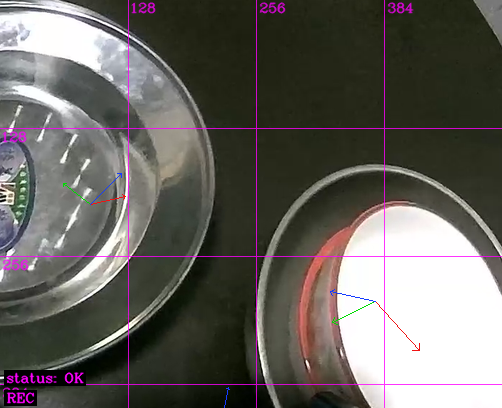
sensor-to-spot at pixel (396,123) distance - 30cm
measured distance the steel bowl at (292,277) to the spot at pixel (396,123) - 17cm
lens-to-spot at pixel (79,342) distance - 17cm
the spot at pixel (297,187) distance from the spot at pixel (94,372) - 13cm
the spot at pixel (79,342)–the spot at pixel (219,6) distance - 21cm
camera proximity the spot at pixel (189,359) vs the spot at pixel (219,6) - The spot at pixel (189,359)
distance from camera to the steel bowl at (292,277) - 17cm
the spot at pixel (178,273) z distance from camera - 19cm
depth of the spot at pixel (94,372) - 19cm
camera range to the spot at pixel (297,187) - 26cm
